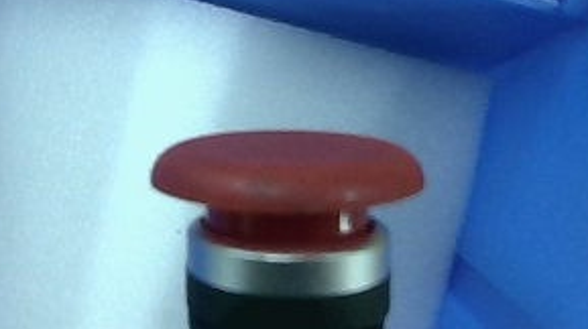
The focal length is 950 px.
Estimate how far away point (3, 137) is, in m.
0.259
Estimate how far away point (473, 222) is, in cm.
26.5
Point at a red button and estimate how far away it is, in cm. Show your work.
Position in the image: (279, 189)
Edges: (165, 191), (418, 191)
Size in pixels = 418 - 165 = 253 px
True size ≈ 3.8 cm
Distance = focal length * true size / size in pixels = 950 * 3.8 / 253 = 14.3 cm
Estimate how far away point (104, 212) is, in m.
0.263
